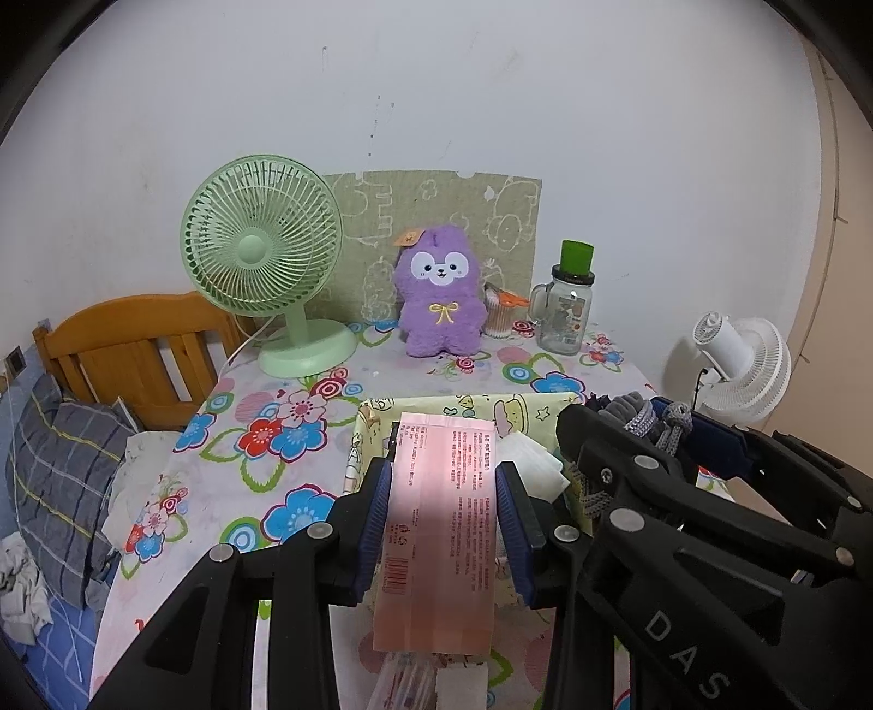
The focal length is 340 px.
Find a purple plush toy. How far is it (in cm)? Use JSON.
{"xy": [440, 293], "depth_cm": 49.5}
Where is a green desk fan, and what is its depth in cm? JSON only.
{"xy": [262, 262], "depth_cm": 33.6}
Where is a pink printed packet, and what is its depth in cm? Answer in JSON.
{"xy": [442, 525], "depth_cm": 10.7}
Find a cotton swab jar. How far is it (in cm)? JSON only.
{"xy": [500, 314], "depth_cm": 56.2}
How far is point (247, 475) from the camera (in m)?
0.319
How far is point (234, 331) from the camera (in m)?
0.572
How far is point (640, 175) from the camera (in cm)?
48.9
